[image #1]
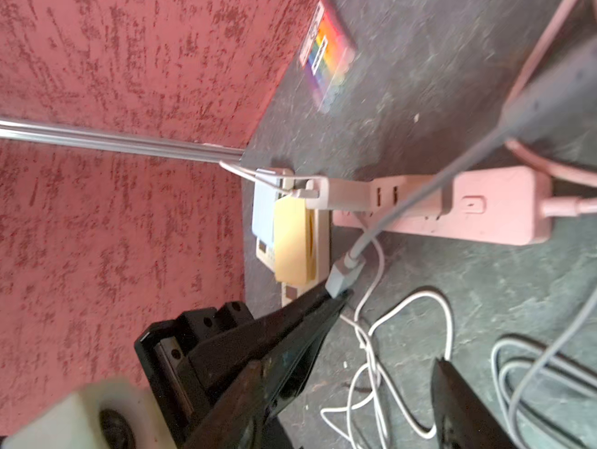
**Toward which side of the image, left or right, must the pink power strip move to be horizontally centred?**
Left

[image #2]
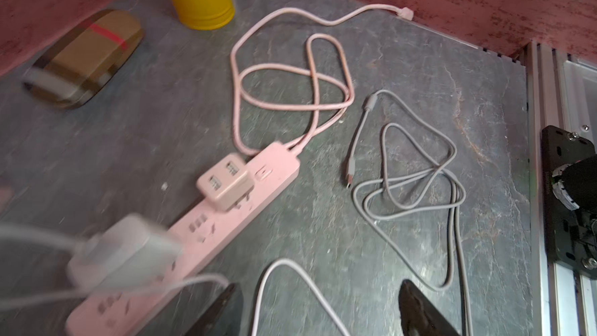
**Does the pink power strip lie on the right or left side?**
Left

